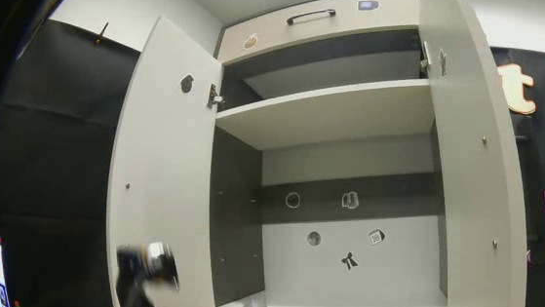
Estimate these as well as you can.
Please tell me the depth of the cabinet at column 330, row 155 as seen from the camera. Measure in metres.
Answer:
0.805 m
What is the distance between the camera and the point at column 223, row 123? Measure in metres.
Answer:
0.665 m
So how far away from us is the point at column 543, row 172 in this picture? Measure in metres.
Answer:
0.626 m
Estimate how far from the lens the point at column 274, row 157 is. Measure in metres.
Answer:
0.880 m
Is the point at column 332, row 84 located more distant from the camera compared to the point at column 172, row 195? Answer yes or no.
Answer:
yes
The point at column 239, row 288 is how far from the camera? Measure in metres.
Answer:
0.619 m
